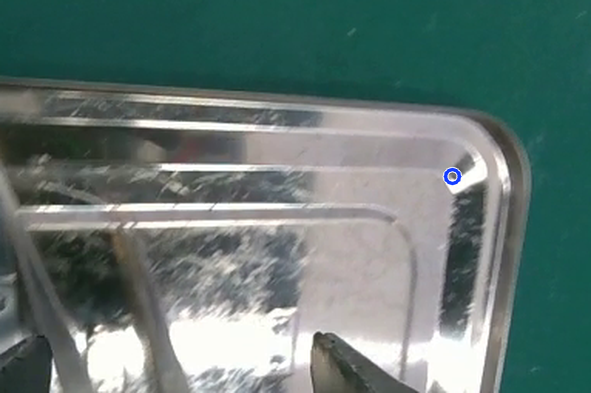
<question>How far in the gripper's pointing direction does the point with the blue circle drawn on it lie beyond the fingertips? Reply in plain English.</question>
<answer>I'd say 0.082 m.</answer>
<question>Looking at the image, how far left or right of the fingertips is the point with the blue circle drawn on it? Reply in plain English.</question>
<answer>It's 0.095 m to the right.</answer>
